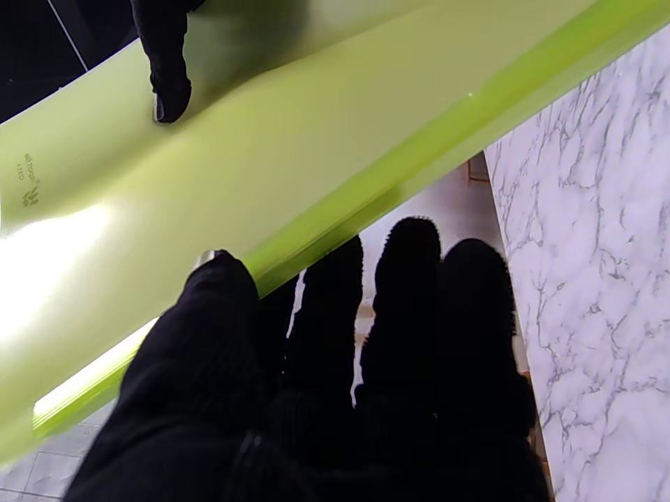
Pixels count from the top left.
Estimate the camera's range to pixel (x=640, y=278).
30.0 centimetres

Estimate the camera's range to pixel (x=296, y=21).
22.6 centimetres

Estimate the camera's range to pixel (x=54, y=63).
284.5 centimetres

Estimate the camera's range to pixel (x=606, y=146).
35.3 centimetres

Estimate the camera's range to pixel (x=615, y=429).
31.6 centimetres

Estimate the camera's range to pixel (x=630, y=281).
31.2 centimetres

